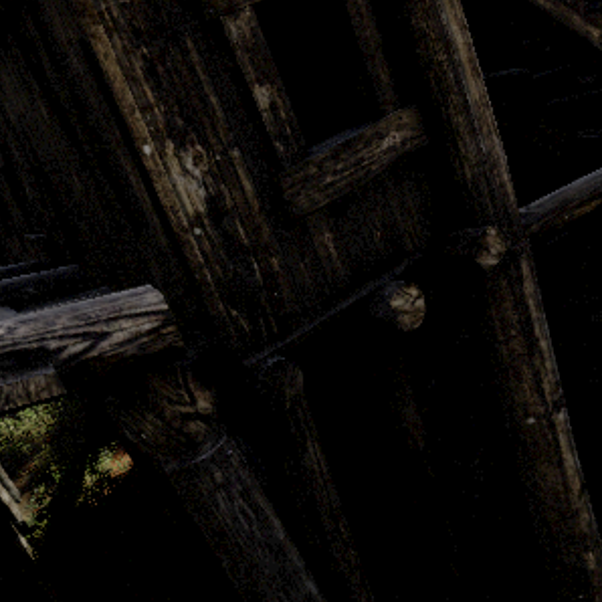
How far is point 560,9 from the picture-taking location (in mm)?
5377

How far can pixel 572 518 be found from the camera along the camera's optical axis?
18.0 feet

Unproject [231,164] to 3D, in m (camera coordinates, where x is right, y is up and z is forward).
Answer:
(-0.42, 0.84, 4.23)

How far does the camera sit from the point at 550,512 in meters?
5.54

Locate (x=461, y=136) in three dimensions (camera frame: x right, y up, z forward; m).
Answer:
(1.23, 1.22, 4.85)

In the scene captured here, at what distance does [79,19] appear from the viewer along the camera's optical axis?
3.96 m

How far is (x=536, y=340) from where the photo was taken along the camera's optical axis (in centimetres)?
522

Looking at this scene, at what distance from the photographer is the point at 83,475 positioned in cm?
1254

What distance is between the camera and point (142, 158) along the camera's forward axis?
13.4ft

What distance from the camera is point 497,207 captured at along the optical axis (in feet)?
16.3

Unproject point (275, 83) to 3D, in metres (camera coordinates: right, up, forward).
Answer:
(-0.14, 1.38, 4.30)

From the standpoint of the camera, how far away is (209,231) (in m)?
4.09

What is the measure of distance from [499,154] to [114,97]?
2813 millimetres

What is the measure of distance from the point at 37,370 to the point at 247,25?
8.13 feet
